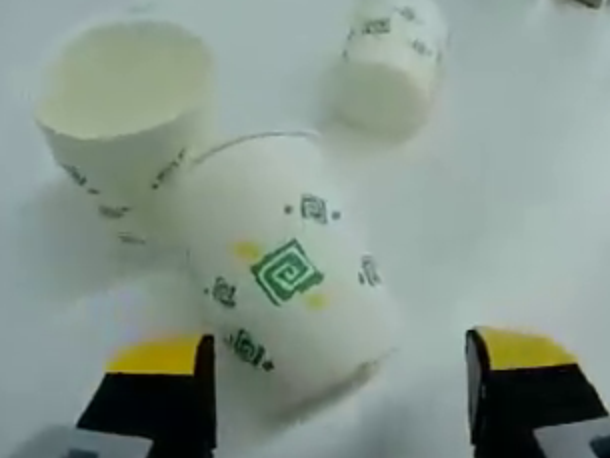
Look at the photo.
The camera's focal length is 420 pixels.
Compare the depth of pixel [445, 71] and pixel [363, 289]. Which is farther?
pixel [445, 71]
Of the two, pixel [13, 233] and pixel [267, 443], which one is farther back?
pixel [13, 233]
Seen from the camera, which is farther off, pixel [245, 225] or pixel [567, 327]?
pixel [567, 327]
In this picture, how far from the camera is pixel [291, 413]?
approximately 0.154 m
